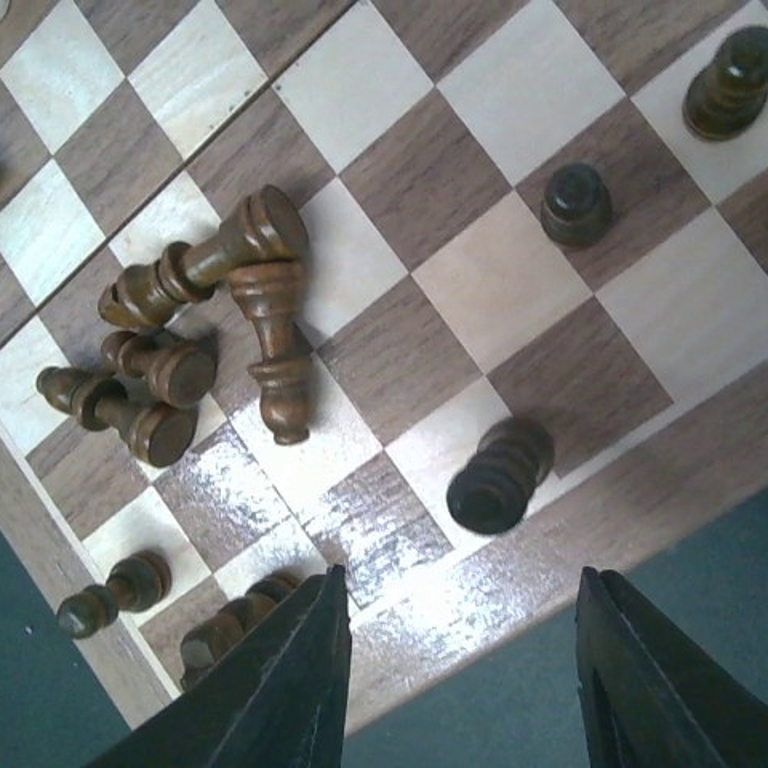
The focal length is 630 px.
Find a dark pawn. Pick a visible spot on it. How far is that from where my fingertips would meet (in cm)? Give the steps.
Where the fingertips would meet: at (462, 603), depth ≈ 9.6 cm
Dark pawn: at (492, 492), depth ≈ 10.1 cm
Ahead = object depth - fingertip depth = 10.1 - 9.6 = 0.5 cm
Right of the fingertips ≈ 0.5 cm
Down from the fingertips ≈ -1.6 cm
Distance = sqrt(ahead^2 + right^2 + down^2) = sqrt(0.5^2 + 0.5^2 + (-1.6)^2) = 1.7 cm
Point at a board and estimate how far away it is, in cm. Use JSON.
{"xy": [413, 127], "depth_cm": 14.5}
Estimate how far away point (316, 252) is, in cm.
15.3
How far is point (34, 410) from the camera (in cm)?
17.7
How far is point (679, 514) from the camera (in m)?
0.139
